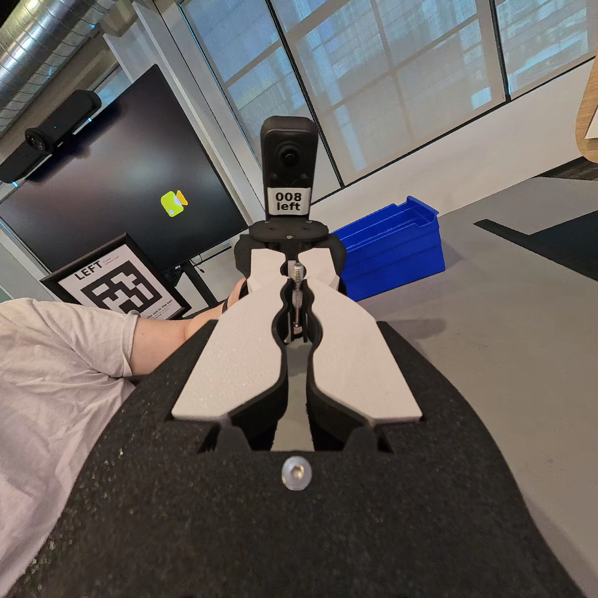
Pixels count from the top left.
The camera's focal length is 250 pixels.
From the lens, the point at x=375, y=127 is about 95.4 inches away.
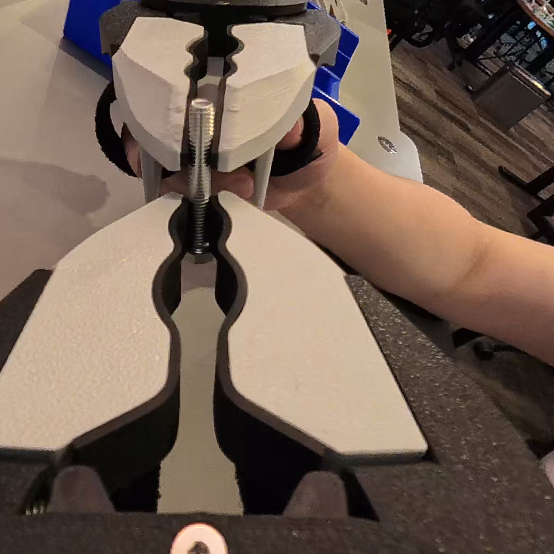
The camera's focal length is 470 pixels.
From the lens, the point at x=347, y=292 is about 3.8 inches away.
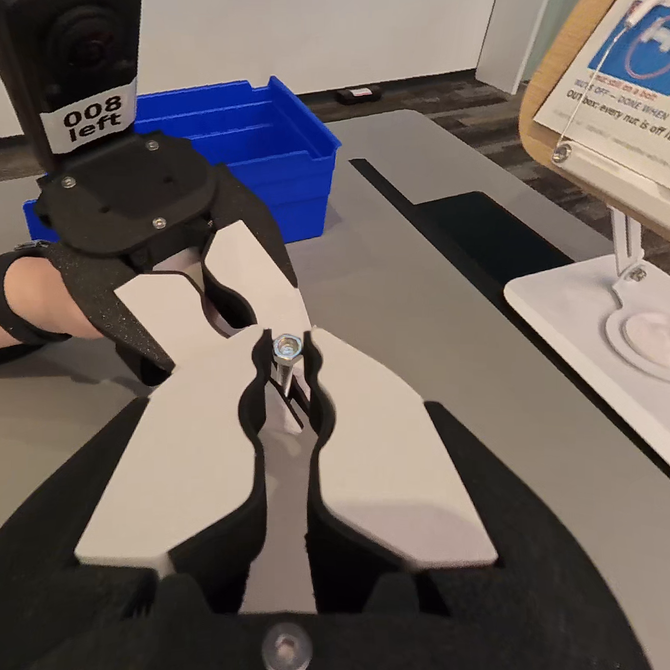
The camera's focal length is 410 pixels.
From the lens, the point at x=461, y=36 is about 120.5 inches away.
